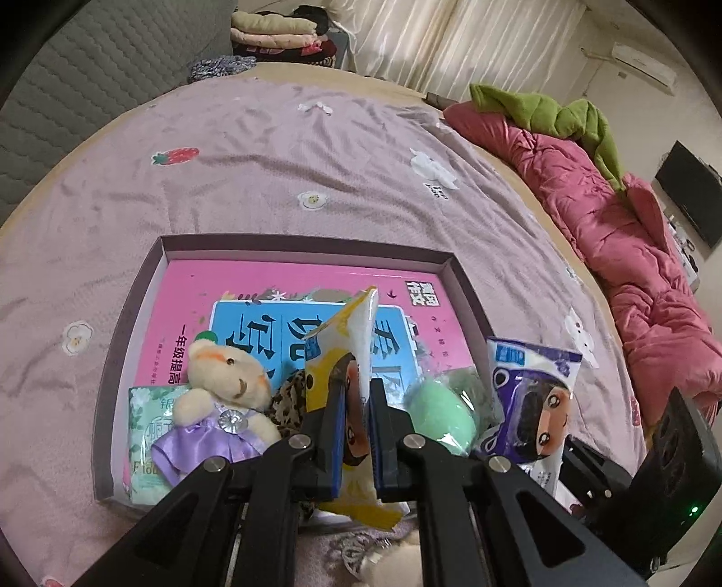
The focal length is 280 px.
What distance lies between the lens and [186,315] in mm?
196

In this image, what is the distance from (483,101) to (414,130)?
36.7 centimetres

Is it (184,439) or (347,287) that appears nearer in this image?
(184,439)

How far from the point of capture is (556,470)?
0.383ft

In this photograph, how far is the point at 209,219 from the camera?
25.8 centimetres

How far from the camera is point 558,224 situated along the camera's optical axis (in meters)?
0.574

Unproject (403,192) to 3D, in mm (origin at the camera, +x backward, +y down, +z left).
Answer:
(-362, -174, -64)

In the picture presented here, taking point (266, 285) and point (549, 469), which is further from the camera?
point (266, 285)

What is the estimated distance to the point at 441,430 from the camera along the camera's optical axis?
0.140 meters

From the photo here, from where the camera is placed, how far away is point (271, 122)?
1.310 feet

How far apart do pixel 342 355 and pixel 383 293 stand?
145mm

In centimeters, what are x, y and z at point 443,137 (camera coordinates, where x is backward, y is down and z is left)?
(-55.1, -43.3, -20.9)

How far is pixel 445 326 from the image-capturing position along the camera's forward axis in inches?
10.13

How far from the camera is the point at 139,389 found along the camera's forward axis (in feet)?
0.418

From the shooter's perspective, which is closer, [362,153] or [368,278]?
[368,278]

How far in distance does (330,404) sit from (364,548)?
0.358 ft

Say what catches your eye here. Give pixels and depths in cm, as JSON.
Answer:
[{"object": "crowded box", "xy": [135, 316], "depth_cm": 16.6}]

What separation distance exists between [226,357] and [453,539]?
0.141m
